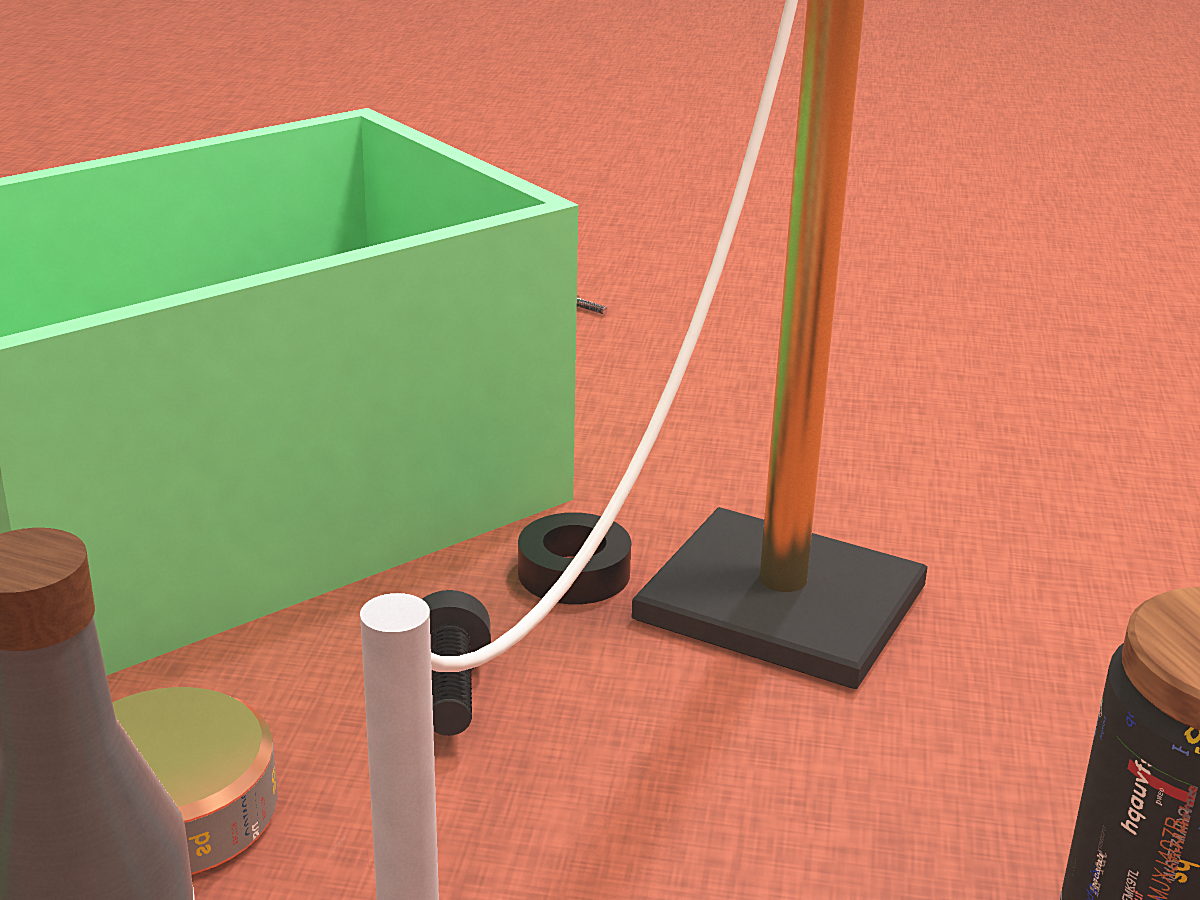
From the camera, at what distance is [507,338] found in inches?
32.09

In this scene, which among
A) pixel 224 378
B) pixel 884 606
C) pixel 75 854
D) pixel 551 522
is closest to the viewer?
pixel 75 854

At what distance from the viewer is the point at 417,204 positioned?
0.911 m

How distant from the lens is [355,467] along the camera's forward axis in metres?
0.786

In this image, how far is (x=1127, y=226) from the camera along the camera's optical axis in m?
1.289

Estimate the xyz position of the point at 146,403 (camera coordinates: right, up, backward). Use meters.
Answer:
(-0.195, 0.020, -0.699)

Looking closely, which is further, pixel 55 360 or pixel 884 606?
pixel 884 606

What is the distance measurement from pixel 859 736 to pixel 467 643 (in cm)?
17.9

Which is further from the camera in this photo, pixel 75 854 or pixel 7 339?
pixel 7 339

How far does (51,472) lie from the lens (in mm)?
684

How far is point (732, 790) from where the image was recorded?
2.236 feet

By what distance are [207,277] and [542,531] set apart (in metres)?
0.251

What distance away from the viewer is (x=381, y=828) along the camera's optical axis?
489mm

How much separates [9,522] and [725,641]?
0.324 metres

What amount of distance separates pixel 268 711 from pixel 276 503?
101mm

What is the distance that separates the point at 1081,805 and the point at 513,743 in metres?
0.242

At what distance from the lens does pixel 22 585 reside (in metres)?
0.391

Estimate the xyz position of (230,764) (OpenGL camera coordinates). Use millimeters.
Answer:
(-144, -123, -635)

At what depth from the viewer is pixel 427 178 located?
89.5 centimetres

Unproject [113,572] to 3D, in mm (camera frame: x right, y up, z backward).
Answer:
(-216, -54, -722)

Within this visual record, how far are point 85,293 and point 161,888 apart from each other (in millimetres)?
502

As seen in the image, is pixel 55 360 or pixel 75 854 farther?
pixel 55 360

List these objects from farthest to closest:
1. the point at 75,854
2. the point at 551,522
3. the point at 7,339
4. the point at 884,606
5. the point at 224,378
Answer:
1. the point at 551,522
2. the point at 884,606
3. the point at 224,378
4. the point at 7,339
5. the point at 75,854
